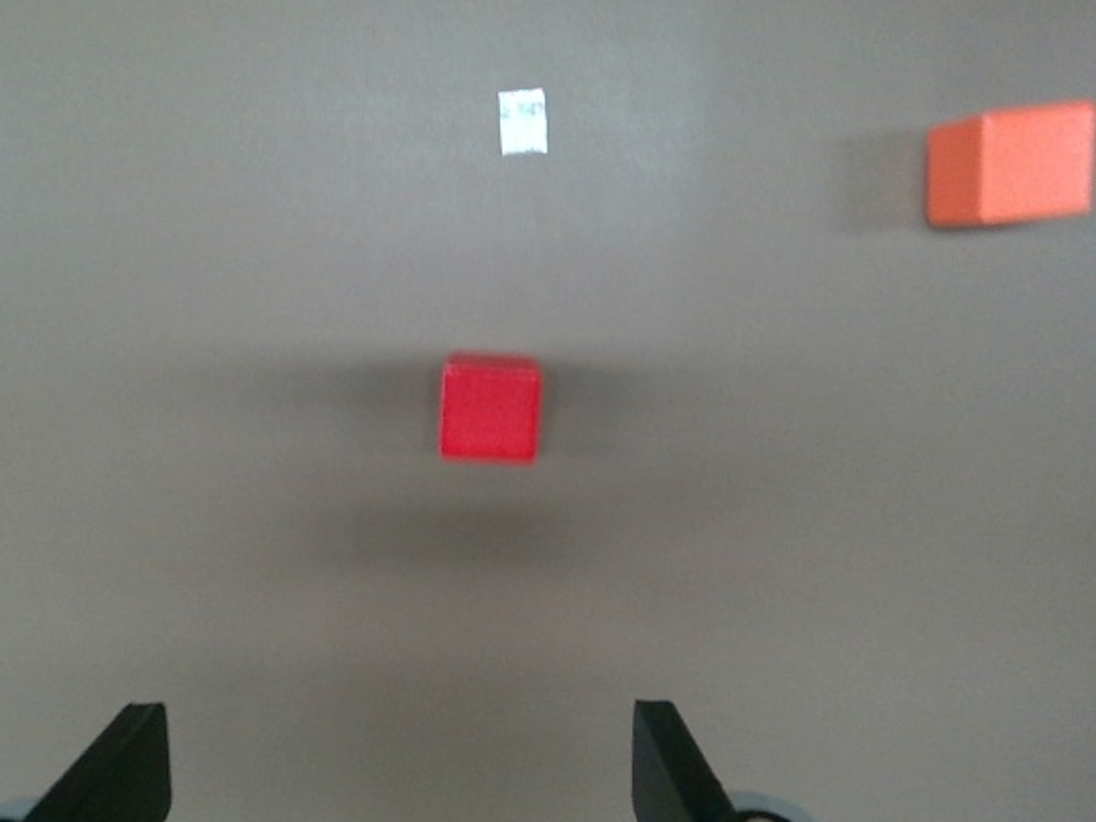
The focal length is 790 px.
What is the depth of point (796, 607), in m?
0.462
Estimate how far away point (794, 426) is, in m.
0.438
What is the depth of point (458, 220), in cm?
42.0
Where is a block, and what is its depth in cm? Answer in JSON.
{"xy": [1007, 163], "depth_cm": 35.7}
